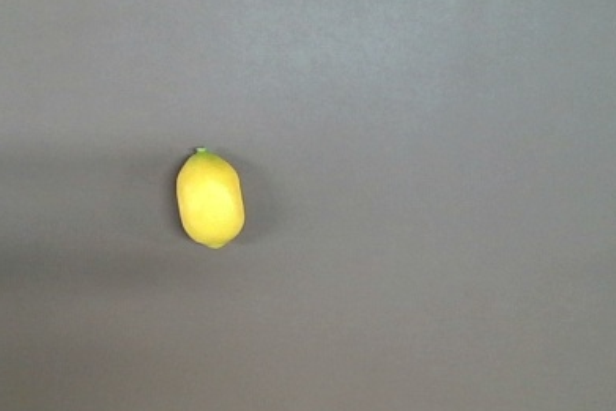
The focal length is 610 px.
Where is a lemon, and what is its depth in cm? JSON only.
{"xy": [208, 188], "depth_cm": 54.3}
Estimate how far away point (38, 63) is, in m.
0.570
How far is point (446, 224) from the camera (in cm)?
60.1
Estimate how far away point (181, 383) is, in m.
0.646
